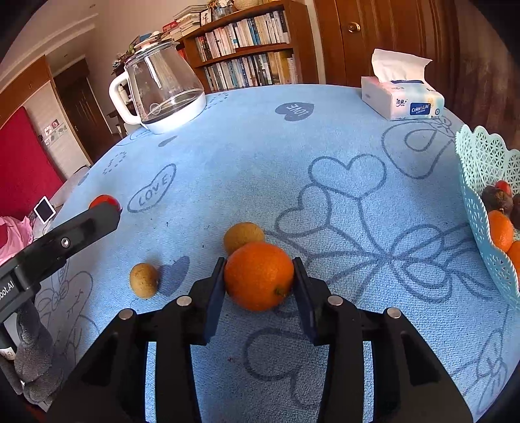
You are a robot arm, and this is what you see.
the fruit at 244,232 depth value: 12.8 cm.
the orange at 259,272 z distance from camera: 9.5 cm.
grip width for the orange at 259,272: 3.7 cm.
